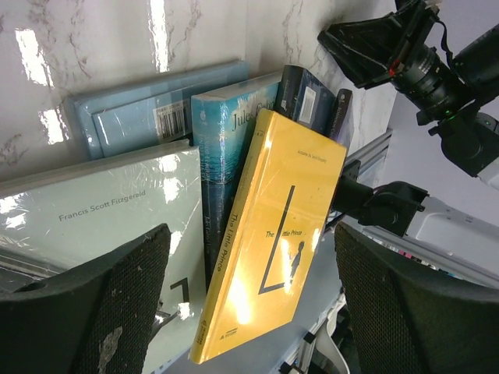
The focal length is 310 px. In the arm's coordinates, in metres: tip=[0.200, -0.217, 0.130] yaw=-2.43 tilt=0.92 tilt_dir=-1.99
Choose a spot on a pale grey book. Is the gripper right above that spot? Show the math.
Pale grey book: pixel (66, 216)
Where the gripper would land: (148, 173)
Offset right in the image ≈ -0.051 m
Offset up in the image ≈ -0.009 m
Image right, in the arm's axes = (cos(yaw), sin(yaw)) = (cos(-2.43), sin(-2.43)) = (-0.757, -0.653)
Image up, in the arm's axes = (-sin(yaw), cos(yaw)) = (0.653, -0.757)
Move = offset right · image right + offset up · image up = -0.051 · (-0.757, -0.653) + (-0.009) · (0.653, -0.757) = (0.033, 0.040) m
Goal = tip + move = (0.200, -0.217) + (0.033, 0.040) = (0.233, -0.177) m
Length of the move = √(0.033² + 0.040²) = 0.052 m
Lined up (within 0.02 m)? 0.052 ≥ 0.02, so no
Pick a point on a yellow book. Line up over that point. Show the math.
Yellow book: pixel (293, 165)
Where the gripper would land: (148, 173)
Offset right in the image ≈ 0.117 m
Offset up in the image ≈ -0.027 m, after correcting for the viewing angle (in raw pixels, the point is above the landing spot)
Image right, in the arm's axes = (cos(yaw), sin(yaw)) = (cos(-2.43), sin(-2.43)) = (-0.757, -0.653)
Image up, in the arm's axes = (-sin(yaw), cos(yaw)) = (0.653, -0.757)
Move = offset right · image right + offset up · image up = 0.117 · (-0.757, -0.653) + (-0.027) · (0.653, -0.757) = (-0.106, -0.056) m
Goal = tip + move = (0.200, -0.217) + (-0.106, -0.056) = (0.094, -0.273) m
Length of the move = √((-0.106)² + (-0.056)²) = 0.120 m
Lined up before the move (within 0.02 m)? 0.120 ≥ 0.02, so no
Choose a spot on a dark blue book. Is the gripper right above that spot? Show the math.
Dark blue book: pixel (304, 100)
Where the gripper would land: (148, 173)
Offset right in the image ≈ 0.161 m
Offset up in the image ≈ 0.018 m
Image right, in the arm's axes = (cos(yaw), sin(yaw)) = (cos(-2.43), sin(-2.43)) = (-0.757, -0.653)
Image up, in the arm's axes = (-sin(yaw), cos(yaw)) = (0.653, -0.757)
Move = offset right · image right + offset up · image up = 0.161 · (-0.757, -0.653) + 0.018 · (0.653, -0.757) = (-0.110, -0.119) m
Goal = tip + move = (0.200, -0.217) + (-0.110, -0.119) = (0.090, -0.336) m
Length of the move = √((-0.110)² + (-0.119)²) = 0.162 m
Lined up (within 0.02 m)? 0.162 ≥ 0.02, so no
